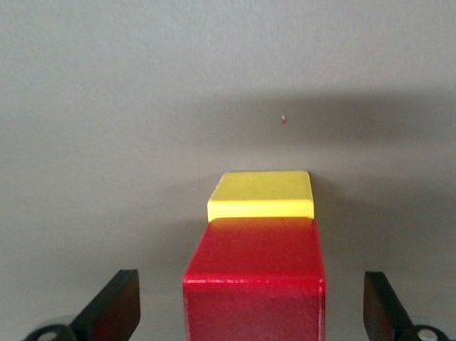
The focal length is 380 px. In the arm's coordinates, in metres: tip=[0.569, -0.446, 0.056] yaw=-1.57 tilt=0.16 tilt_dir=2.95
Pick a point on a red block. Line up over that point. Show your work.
Red block: at (254, 289)
Going straight down, the gripper lands at: (252, 279)
Gap right in the image: about 0.004 m
Gap up in the image: about 0.015 m, ignoring height (the point only appears below the landing spot because of the viewpoint)
Image right, in the arm's axes = (cos(yaw), sin(yaw)) = (cos(-1.57), sin(-1.57)) = (0.001, -1.000)
Image up, in the arm's axes = (-sin(yaw), cos(yaw)) = (1.000, 0.001)
Move = gap right * image right + gap up * image up = 0.004 * (0.001, -1.000) + 0.015 * (1.000, 0.001) = (0.015, -0.004) m
Target = tip + move = (0.569, -0.446) + (0.015, -0.004) = (0.584, -0.450) m
Length of the move = sqrt(0.015^2 + (-0.004)^2) = 0.016 m
Lined up before moving (within 0.02 m)? 0.016 < 0.02, so yes
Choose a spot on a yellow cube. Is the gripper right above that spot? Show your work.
Yellow cube: at (259, 196)
Going straight down, the gripper lands at: (252, 279)
Gap right in the image: about 0.002 m
Gap up in the image: about 0.027 m
Image right, in the arm's axes = (cos(yaw), sin(yaw)) = (cos(-1.57), sin(-1.57)) = (0.001, -1.000)
Image up, in the arm's axes = (-sin(yaw), cos(yaw)) = (1.000, 0.001)
Move = gap right * image right + gap up * image up = 0.002 * (0.001, -1.000) + 0.027 * (1.000, 0.001) = (0.027, -0.002) m
Target = tip + move = (0.569, -0.446) + (0.027, -0.002) = (0.596, -0.448) m
Length of the move = sqrt(0.027^2 + (-0.002)^2) = 0.027 m
Lined up (within 0.02 m)? 0.027 >= 0.02, so no
